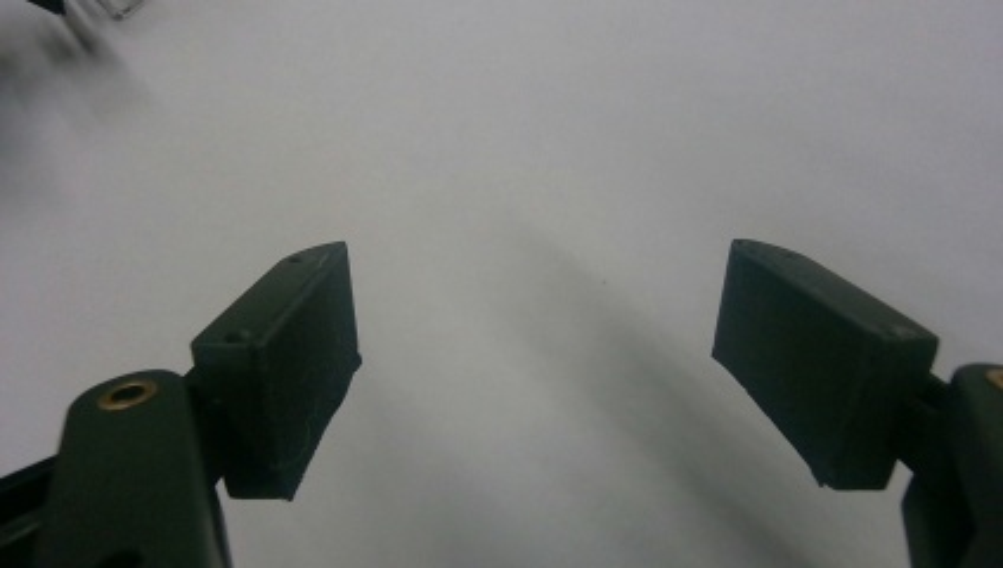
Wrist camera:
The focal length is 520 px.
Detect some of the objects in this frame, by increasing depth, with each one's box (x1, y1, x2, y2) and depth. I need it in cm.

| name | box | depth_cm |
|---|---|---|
| black metal object | [0, 244, 362, 568] | 6.6 |
| black metal object | [712, 241, 1003, 568] | 8.4 |

